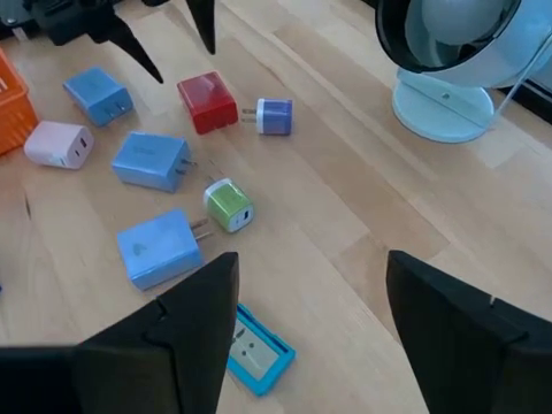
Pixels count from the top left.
1. For the pale blue block at (159, 246), is its width over 0.1 metres? True or false?
False.
